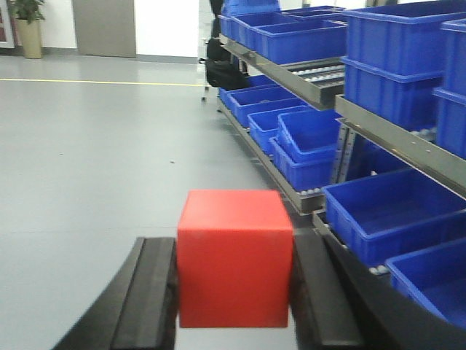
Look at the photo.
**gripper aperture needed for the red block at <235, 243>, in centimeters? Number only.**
3

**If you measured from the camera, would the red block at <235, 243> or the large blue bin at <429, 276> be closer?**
red block

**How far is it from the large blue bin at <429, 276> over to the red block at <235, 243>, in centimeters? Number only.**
133

